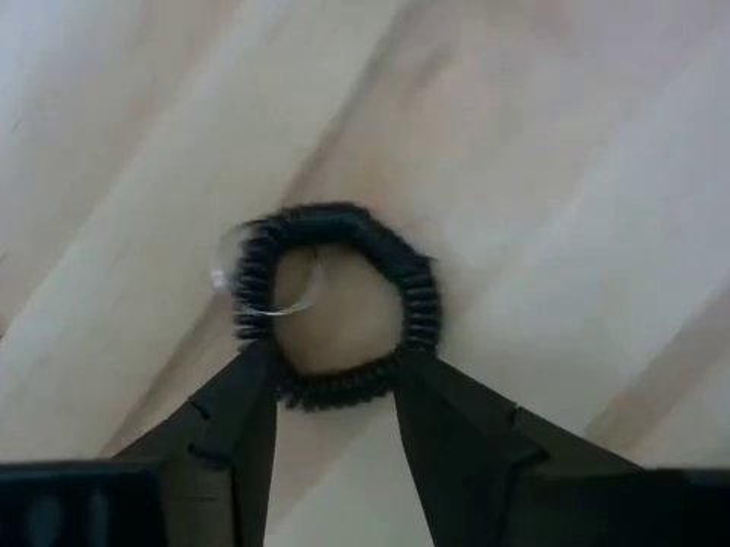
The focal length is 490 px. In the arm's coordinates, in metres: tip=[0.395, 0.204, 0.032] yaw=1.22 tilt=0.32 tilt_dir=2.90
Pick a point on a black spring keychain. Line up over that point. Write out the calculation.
Black spring keychain: pixel (333, 322)
Going straight down, the gripper lands at: (336, 342)
Gap right in the picture ≈ -0.001 m
Gap up in the picture ≈ 0.006 m
Picture right, in the arm's axes = (cos(yaw), sin(yaw)) = (cos(1.22), sin(1.22)) = (0.344, 0.939)
Picture up, in the arm's axes = (-sin(yaw), cos(yaw)) = (-0.939, 0.344)
Move = gap right × picture right + gap up × picture up = -0.001 × (0.344, 0.939) + 0.006 × (-0.939, 0.344) = (-0.006, 0.001) m
New position = tip + move = (0.395, 0.204) + (-0.006, 0.001) = (0.389, 0.205) m
Length of the move = √((-0.006)² + 0.001²) = 0.006 m
Already lined up (within 0.02 m)? 0.006 < 0.02, so yes
